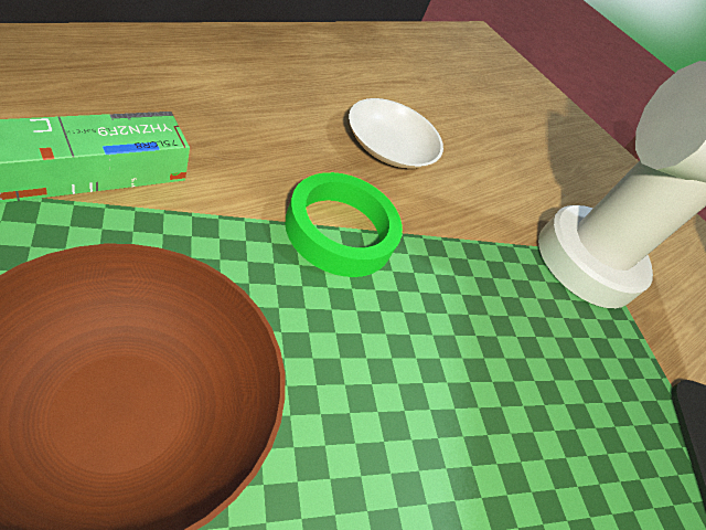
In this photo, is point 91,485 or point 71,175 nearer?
point 91,485

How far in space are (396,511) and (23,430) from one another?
22.2cm

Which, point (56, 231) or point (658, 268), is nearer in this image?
point (56, 231)

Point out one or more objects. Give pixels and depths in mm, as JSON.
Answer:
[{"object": "bowl", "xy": [395, 134], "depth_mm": 587}]

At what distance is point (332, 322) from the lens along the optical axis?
1.326ft

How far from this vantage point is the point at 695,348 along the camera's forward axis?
1.762 feet

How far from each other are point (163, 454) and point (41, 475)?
0.199 feet

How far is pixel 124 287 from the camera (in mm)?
334

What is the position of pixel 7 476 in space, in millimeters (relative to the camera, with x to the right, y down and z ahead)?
(-173, 106, 262)

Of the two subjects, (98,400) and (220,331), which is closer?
(98,400)

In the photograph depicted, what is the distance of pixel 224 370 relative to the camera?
33.4 cm

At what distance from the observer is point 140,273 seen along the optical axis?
334 millimetres

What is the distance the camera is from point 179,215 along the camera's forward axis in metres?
0.418

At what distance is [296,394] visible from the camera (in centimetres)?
35.7

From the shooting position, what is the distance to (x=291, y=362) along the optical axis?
1.218 ft

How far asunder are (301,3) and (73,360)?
699 mm

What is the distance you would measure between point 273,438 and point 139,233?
0.202m

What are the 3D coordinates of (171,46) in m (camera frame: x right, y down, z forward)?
(-0.192, -0.230, 0.554)
